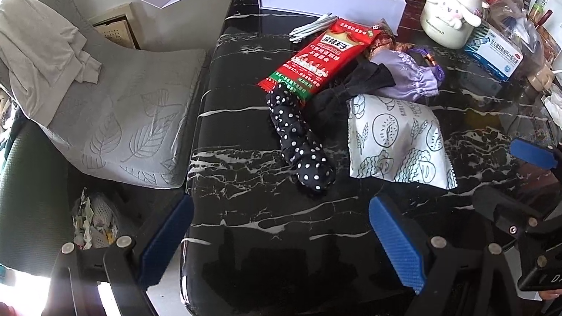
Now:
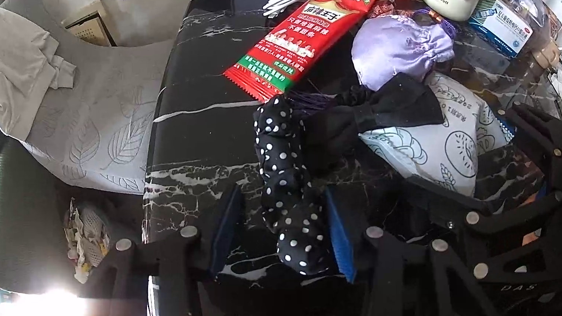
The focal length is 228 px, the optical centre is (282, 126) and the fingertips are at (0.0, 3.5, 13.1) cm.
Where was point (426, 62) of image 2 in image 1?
[414, 95]
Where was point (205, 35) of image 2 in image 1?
[241, 52]
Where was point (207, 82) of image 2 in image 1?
[245, 89]
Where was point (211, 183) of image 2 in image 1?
[247, 162]
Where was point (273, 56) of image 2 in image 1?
[297, 74]
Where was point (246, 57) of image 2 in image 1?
[276, 73]
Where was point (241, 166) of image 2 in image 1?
[270, 151]
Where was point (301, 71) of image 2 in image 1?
[317, 86]
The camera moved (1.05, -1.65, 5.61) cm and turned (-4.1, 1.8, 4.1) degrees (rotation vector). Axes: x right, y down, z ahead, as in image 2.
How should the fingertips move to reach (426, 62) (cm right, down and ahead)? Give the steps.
In image 1: (414, 95)
Lens distortion: too large to triangulate
Depth ≈ 12.2 cm
Right of the camera ≈ 9.3 cm
Down from the camera ≈ -4.1 cm
Offset = (right, down, depth) - fingertips = (9.3, -4.1, 12.2) - (0.0, 3.5, 13.1) = (9.3, -7.6, -0.9) cm
Between the fingers? no
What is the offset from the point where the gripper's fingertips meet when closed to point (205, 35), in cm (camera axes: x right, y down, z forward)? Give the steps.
In image 1: (241, 52)
Lens distortion: too large to triangulate
Depth ≈ 20.6 cm
Right of the camera ≈ -7.7 cm
Down from the camera ≈ -9.1 cm
Offset = (right, down, depth) - fingertips = (-7.7, -9.1, 20.6) - (0.0, 3.5, 13.1) = (-7.7, -12.6, 7.5) cm
Between the fingers? no
